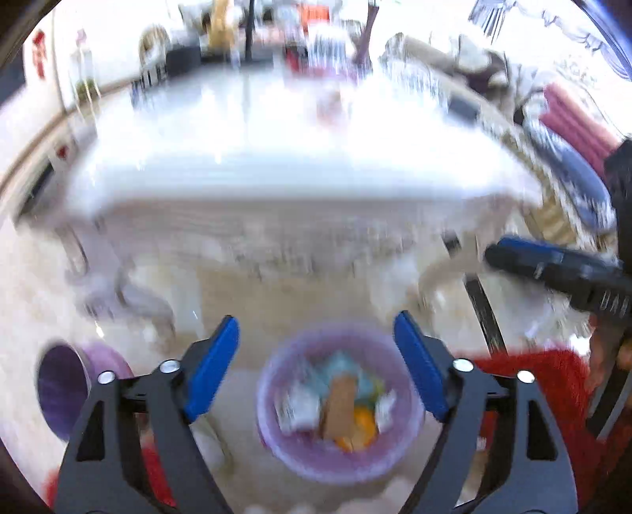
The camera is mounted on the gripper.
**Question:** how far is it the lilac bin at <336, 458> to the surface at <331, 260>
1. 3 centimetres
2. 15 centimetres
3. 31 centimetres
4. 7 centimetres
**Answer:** 3

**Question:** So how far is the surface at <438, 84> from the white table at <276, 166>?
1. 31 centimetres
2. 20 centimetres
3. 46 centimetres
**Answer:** 3

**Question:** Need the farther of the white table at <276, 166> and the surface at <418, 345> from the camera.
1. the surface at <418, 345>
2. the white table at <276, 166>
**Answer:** 2

